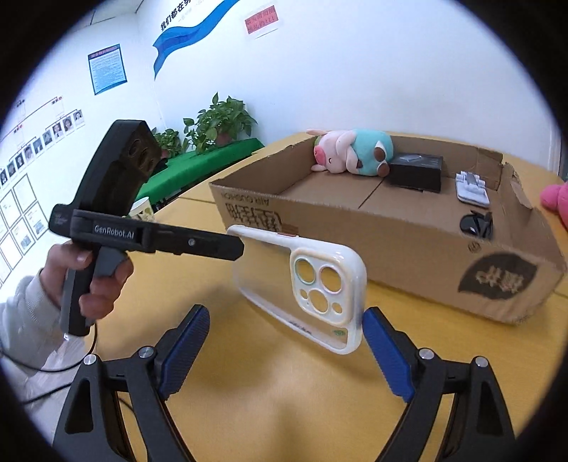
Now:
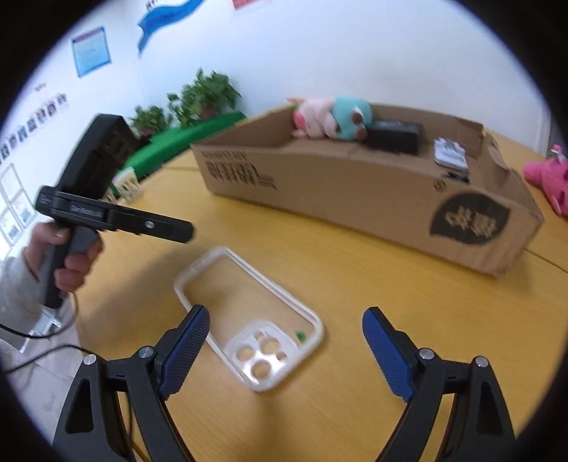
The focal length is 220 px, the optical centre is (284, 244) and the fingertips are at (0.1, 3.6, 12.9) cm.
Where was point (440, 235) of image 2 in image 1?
[468, 291]
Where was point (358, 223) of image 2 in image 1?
[384, 277]
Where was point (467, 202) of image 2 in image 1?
[498, 261]
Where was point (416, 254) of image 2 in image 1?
[440, 307]
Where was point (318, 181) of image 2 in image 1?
[346, 234]
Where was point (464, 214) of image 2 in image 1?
[494, 272]
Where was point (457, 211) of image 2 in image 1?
[488, 270]
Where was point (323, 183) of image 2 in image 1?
[351, 236]
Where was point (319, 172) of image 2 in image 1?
[347, 225]
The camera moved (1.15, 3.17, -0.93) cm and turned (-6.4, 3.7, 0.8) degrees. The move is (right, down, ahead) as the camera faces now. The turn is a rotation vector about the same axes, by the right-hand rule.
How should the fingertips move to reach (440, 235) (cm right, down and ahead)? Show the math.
Match in image 1: (468, 291)
Lens distortion: too large to triangulate
Depth by eye ≈ 16.8 cm
Right of the camera ≈ 14.6 cm
Down from the camera ≈ -0.9 cm
Offset = (right, down, depth) - fingertips = (14.6, -0.9, 16.8) - (0.1, 3.6, 12.9) = (14.5, -4.5, 3.9) cm
Between the fingers? no
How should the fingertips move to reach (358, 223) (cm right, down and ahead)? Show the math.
Match in image 1: (384, 277)
Lens distortion: too large to triangulate
Depth by eye ≈ 22.5 cm
Right of the camera ≈ 7.8 cm
Down from the camera ≈ -2.2 cm
Offset = (right, down, depth) - fingertips = (7.8, -2.2, 22.5) - (0.1, 3.6, 12.9) = (7.7, -5.8, 9.6) cm
Between the fingers? no
